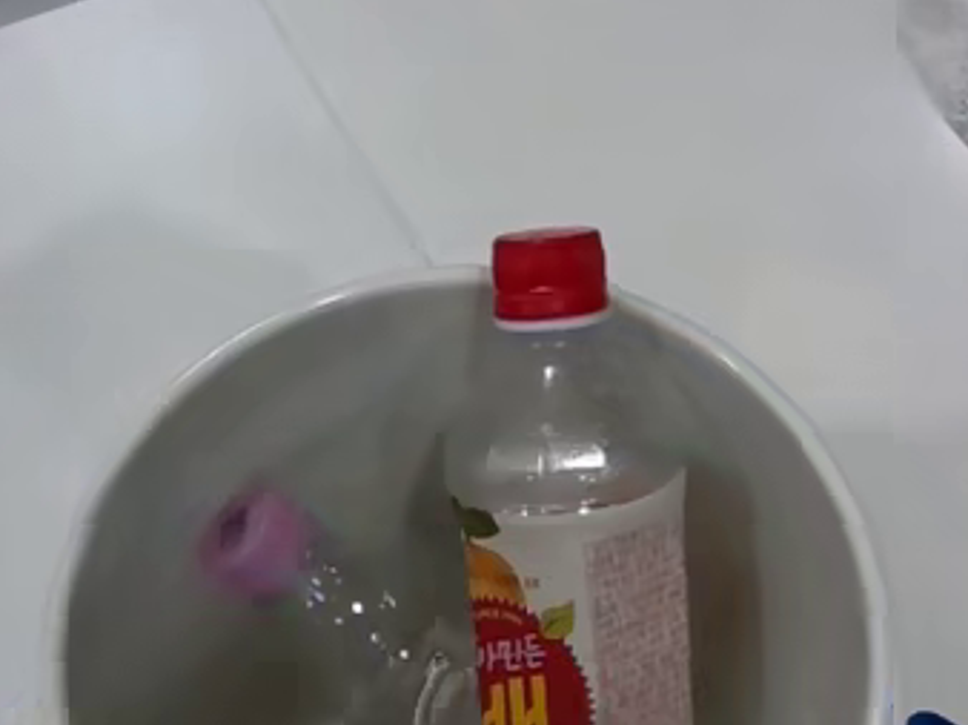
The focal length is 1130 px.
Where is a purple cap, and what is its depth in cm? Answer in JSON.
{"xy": [259, 543], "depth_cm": 32.8}
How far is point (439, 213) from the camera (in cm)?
64.3
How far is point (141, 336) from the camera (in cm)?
60.3
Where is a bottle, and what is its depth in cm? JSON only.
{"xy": [568, 520], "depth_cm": 29.5}
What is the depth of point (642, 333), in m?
0.32
